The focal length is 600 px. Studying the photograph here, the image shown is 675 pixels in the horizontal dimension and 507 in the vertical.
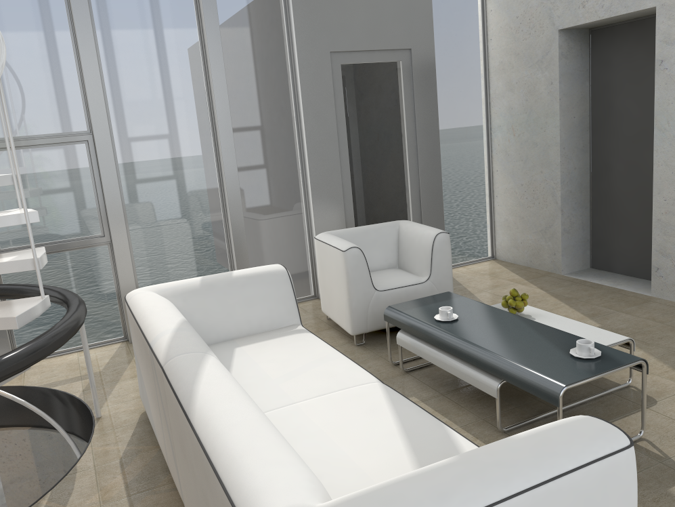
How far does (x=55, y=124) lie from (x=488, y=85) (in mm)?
3884

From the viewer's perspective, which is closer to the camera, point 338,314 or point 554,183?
point 338,314

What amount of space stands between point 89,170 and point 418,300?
2.62 metres

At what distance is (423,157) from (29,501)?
13.7ft

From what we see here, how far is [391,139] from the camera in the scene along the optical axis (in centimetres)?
542

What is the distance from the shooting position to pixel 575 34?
5.06 metres

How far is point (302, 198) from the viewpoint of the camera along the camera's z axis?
5.23m

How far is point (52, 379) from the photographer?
407 cm

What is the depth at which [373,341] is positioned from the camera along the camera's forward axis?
166 inches

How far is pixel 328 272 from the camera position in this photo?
436cm

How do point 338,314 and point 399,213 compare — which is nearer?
point 338,314

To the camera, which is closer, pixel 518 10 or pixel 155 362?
pixel 155 362

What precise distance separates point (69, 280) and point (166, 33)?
2.00 meters

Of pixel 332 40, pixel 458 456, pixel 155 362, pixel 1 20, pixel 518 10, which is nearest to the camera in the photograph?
pixel 458 456

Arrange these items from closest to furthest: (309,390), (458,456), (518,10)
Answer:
(458,456), (309,390), (518,10)

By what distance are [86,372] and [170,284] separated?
4.17ft

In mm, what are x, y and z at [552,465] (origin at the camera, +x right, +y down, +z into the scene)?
(493, 487, 1379)

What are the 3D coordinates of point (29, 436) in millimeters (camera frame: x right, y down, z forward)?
(-2076, 1229, 4047)

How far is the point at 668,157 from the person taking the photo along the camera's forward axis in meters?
4.28

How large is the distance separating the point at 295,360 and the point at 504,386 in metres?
1.22

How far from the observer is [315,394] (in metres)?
2.58

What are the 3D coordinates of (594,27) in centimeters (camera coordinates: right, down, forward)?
(217, -190, 505)

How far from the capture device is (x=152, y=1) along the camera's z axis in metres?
4.47
